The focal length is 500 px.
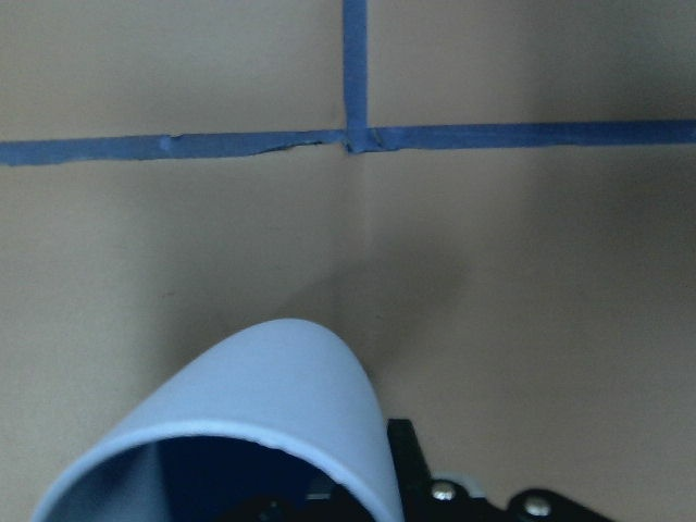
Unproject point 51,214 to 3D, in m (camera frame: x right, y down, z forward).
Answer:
(-0.124, -0.019, 0.206)

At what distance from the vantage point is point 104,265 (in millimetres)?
208

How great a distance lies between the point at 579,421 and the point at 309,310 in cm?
12.5

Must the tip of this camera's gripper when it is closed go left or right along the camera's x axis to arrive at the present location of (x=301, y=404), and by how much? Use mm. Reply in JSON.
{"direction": "left", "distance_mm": 25}

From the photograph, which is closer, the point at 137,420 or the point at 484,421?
the point at 137,420

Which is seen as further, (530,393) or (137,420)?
(530,393)

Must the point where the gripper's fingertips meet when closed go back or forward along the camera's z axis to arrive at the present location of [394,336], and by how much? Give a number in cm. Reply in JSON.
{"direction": "forward", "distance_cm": 5.1}

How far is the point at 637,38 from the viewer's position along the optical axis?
20.5 centimetres

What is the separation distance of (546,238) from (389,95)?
88 mm

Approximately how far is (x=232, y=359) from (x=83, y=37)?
145 millimetres

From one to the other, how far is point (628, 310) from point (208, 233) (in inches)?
7.06

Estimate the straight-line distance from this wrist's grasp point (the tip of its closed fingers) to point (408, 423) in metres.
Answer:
0.012

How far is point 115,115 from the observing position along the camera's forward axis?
204 mm

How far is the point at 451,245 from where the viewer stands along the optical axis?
0.210m

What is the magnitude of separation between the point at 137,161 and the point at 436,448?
17.3 cm

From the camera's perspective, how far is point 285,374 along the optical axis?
0.493 ft

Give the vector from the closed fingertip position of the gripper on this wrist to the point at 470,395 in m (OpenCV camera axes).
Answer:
(0.038, -0.001, 0.054)

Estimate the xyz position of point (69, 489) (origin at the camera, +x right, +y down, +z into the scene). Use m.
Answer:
(-0.070, 0.056, 0.123)

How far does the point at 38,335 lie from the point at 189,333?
6.3 centimetres

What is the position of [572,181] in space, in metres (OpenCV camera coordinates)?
(0.091, -0.033, 0.209)

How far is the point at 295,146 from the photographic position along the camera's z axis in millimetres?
206

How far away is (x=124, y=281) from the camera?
0.684 feet

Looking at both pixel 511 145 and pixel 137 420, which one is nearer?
pixel 137 420

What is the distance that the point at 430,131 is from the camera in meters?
0.206

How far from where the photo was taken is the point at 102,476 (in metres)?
0.133
